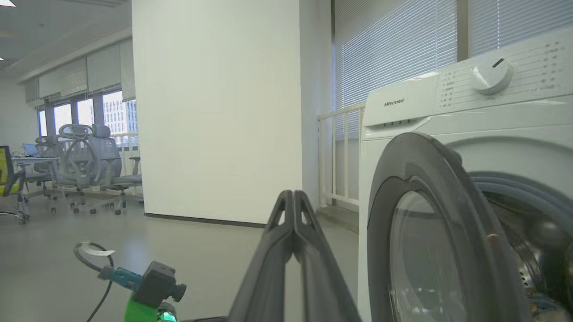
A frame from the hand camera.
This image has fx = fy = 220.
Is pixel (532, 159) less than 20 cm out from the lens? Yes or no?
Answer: no
